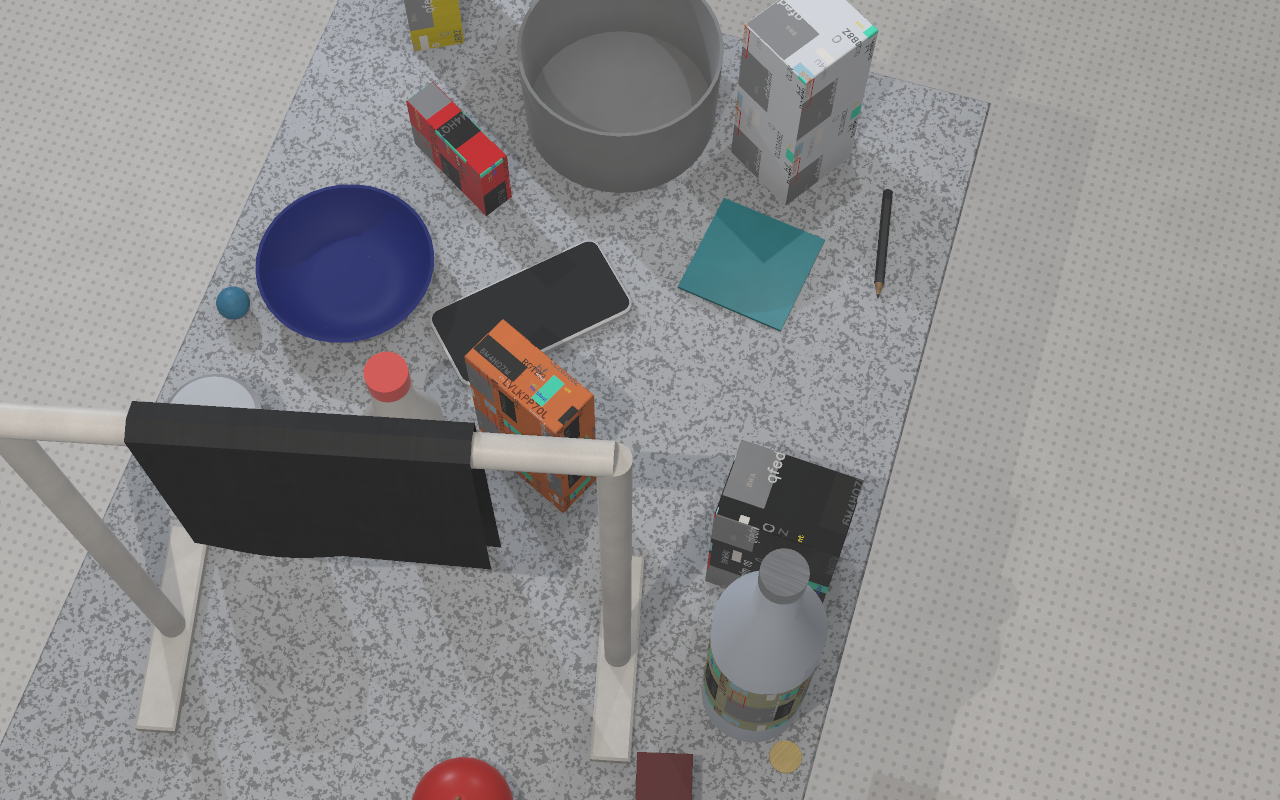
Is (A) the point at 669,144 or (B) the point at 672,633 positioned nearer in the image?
(B) the point at 672,633

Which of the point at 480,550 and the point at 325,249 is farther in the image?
the point at 325,249

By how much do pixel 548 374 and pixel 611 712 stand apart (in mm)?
263

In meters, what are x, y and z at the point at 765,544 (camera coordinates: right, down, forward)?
(0.088, 0.102, 1.235)

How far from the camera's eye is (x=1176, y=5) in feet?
8.819

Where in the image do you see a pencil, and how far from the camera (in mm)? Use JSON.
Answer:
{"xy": [883, 240], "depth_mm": 1469}

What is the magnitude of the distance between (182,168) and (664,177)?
1286 mm

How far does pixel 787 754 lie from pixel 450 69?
26.13 inches

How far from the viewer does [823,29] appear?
1336 millimetres

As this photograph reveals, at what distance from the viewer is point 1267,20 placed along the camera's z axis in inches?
105.45

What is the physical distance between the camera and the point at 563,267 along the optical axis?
145.6cm

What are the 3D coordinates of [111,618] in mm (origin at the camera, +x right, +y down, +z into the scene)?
(-405, 168, 1344)

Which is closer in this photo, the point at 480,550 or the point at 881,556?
the point at 480,550

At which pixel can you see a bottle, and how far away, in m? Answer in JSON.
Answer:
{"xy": [763, 649], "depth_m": 1.118}

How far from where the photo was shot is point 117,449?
2.389 m

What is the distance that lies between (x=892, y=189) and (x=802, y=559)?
537 millimetres

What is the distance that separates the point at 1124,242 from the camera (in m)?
2.526

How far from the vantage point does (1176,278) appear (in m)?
2.503

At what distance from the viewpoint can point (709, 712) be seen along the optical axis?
1.304 meters
